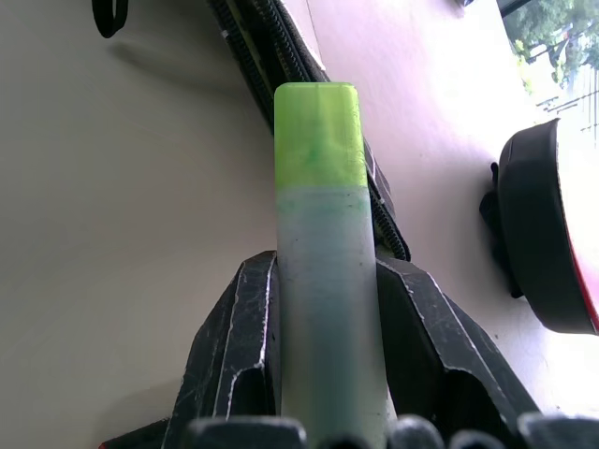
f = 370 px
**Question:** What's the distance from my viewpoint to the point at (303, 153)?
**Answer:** 3.6 inches

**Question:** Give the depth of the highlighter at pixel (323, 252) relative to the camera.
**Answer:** 3.3 inches

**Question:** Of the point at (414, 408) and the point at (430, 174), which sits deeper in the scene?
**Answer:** the point at (430, 174)

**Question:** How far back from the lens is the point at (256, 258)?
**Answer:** 3.4 inches

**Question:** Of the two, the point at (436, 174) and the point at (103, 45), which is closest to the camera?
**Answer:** the point at (103, 45)

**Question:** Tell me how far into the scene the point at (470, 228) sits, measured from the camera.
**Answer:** 13.2 inches

